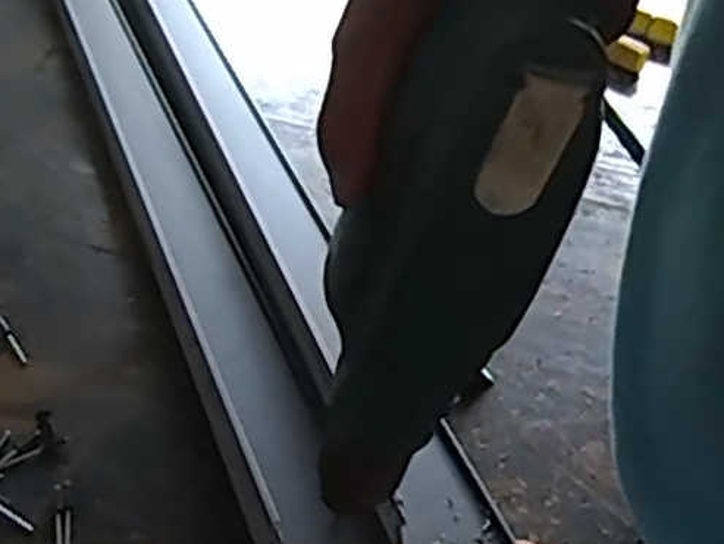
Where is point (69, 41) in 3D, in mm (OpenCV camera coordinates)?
(-250, -197, 788)

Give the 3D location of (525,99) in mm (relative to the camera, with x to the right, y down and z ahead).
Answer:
(34, -37, 204)

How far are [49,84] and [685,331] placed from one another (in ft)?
1.885

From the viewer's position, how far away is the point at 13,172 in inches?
24.62

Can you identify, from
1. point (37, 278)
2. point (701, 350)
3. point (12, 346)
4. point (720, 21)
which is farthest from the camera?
point (37, 278)

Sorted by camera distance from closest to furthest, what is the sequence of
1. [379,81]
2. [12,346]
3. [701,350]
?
[379,81] → [701,350] → [12,346]

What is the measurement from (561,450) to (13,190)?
0.385 metres

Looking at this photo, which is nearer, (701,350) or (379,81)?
(379,81)

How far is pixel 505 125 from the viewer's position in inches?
8.24

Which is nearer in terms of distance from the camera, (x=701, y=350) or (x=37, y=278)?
(x=701, y=350)

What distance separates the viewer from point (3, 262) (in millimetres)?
538

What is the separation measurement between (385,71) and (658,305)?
0.147 m

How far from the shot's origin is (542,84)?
203 mm

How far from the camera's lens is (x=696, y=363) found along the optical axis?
0.310 metres

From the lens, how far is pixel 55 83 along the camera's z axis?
73.8 centimetres

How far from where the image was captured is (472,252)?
239 mm

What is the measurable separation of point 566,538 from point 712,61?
0.735 ft

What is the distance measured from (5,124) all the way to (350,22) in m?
0.507

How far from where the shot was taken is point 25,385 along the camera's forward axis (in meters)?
0.457

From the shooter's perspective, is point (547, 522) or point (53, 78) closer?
point (547, 522)

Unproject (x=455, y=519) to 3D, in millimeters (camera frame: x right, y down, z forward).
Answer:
(39, 104, 398)

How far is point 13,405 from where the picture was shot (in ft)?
1.461
